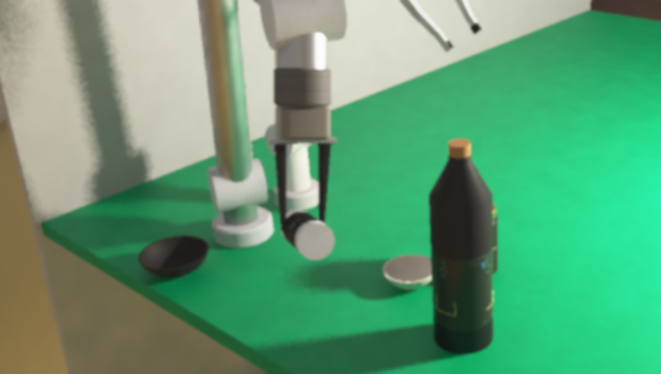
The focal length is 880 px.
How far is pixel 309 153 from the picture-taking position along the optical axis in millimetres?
1972

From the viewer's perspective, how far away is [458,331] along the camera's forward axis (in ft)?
4.065

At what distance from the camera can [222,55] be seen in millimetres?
1430

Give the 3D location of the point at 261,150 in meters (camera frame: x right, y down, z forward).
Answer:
(-0.154, -0.082, 2.009)

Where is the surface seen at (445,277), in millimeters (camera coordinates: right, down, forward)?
(159, 126, 1211)

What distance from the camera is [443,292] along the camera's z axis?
4.015 ft

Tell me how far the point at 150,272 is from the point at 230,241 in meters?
0.158

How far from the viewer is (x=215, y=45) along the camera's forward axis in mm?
1421

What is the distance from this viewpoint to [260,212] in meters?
1.644

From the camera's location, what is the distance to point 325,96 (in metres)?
1.090

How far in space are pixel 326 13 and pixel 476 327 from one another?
0.492 m

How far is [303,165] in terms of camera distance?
1700mm

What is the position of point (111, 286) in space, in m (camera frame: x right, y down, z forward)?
(-0.460, 0.210, 1.916)

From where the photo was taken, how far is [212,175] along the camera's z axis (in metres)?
1.562
